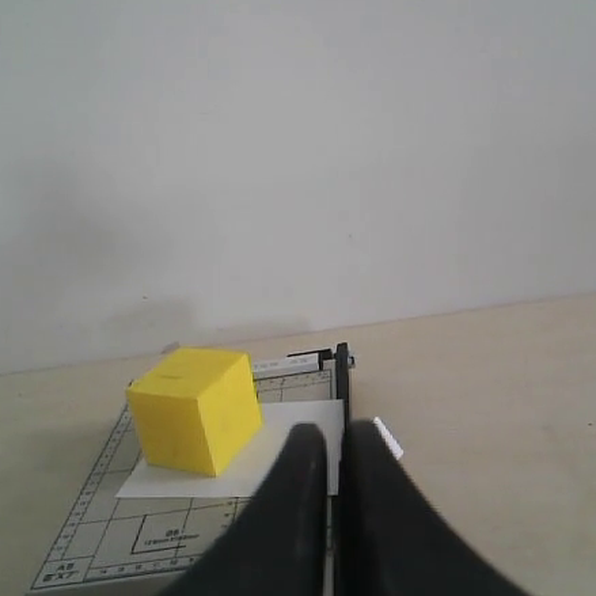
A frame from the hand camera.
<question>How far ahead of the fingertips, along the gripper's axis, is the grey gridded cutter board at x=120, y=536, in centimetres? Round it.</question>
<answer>23</answer>
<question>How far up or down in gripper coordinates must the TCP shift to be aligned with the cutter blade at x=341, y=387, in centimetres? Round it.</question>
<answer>18 down</answer>
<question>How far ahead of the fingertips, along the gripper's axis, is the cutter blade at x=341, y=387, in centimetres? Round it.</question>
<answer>36</answer>
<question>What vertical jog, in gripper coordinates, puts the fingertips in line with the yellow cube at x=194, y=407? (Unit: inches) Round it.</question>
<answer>6 down</answer>
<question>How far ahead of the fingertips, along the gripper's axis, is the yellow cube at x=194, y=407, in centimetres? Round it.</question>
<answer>27</answer>
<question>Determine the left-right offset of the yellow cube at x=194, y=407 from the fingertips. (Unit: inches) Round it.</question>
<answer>3 left</answer>
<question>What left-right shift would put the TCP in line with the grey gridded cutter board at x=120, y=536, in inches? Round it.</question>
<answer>5 left</answer>
